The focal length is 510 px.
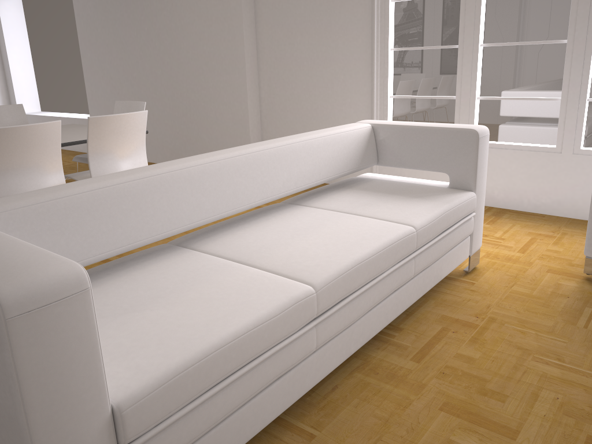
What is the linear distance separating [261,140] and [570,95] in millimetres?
3122

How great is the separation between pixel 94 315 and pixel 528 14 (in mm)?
3874

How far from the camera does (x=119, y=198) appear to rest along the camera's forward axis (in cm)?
181

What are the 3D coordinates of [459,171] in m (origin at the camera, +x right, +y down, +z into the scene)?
(0.91, -0.22, 2.85)

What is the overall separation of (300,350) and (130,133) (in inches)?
101

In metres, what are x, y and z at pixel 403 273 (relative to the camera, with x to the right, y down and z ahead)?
(0.47, 0.27, 2.24)

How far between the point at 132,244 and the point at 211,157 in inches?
20.7

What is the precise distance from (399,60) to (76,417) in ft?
13.5

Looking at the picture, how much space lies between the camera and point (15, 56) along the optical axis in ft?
28.7

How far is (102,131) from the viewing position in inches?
139

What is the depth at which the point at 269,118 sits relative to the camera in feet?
18.3

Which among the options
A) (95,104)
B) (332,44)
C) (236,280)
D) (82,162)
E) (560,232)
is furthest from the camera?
(95,104)

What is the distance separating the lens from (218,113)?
5814 millimetres

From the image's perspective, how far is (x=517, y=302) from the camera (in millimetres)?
2645

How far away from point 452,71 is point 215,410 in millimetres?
3667

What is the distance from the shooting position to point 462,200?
268 cm

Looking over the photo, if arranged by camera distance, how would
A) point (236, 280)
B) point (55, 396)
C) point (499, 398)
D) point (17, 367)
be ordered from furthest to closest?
point (499, 398) → point (236, 280) → point (55, 396) → point (17, 367)

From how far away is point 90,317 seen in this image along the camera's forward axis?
3.53 feet

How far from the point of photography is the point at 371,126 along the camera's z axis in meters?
3.12

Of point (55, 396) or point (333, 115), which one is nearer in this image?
point (55, 396)

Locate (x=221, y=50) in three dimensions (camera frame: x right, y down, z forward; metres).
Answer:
(-0.80, -1.74, 5.54)

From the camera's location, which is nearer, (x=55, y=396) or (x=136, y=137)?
(x=55, y=396)

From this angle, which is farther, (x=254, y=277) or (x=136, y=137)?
(x=136, y=137)
